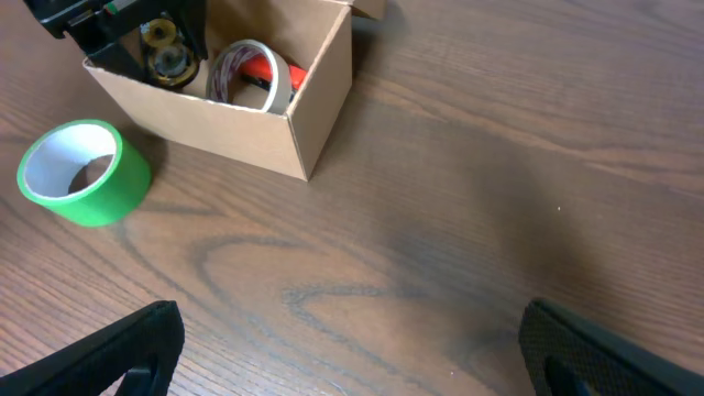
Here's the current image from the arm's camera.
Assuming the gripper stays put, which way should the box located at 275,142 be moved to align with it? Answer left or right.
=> right
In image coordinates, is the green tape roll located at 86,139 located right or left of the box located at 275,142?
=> left
